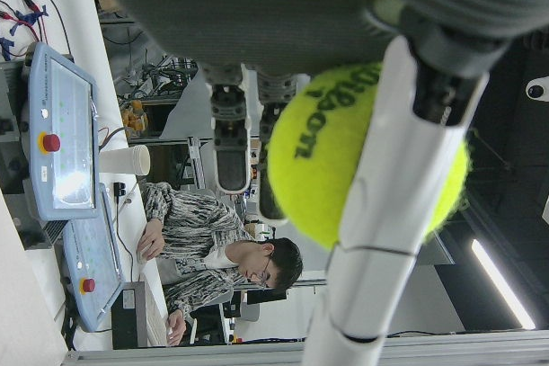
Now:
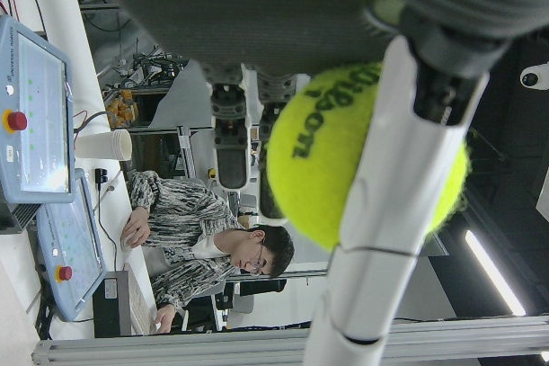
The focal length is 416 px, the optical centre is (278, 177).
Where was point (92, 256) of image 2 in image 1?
[112, 268]
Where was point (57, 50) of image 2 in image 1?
[84, 72]
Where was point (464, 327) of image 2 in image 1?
[473, 341]
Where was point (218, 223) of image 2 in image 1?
[229, 235]
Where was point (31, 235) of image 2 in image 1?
[57, 249]
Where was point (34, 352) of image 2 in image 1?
[63, 362]
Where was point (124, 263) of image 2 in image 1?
[139, 274]
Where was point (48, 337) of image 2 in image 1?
[71, 347]
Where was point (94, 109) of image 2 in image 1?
[114, 125]
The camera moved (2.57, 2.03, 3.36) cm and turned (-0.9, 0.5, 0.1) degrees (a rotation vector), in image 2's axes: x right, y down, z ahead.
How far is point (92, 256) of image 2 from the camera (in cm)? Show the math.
In image 1: (112, 268)
Lens distortion: small
Corrected for the turn = (112, 268) rotated by (0.9, -0.5, -0.1) degrees = (108, 262)
Shift in x = 108 - 92 = 16 px
Pixels from centre = 108 - 278 = -170 px
Depth = (focal length * move right - pixels from centre * move ahead) / shift = (416 * 2.57 - (-170) * 3.36) / 16 = (1069.12 - (-571.2)) / 16 = 1640.32 / 16 = 102.5 cm
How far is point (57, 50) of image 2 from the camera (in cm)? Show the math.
In image 1: (84, 72)
Lens distortion: small
Corrected for the turn = (84, 72) rotated by (0.9, -0.5, -0.1) degrees = (79, 65)
Shift in x = 79 - 57 = 22 px
Pixels from centre = 79 - 278 = -199 px
Depth = (focal length * move right - pixels from centre * move ahead) / shift = (416 * 2.57 - (-199) * 3.36) / 22 = (1069.12 - (-668.64)) / 22 = 1737.76 / 22 = 79.0 cm
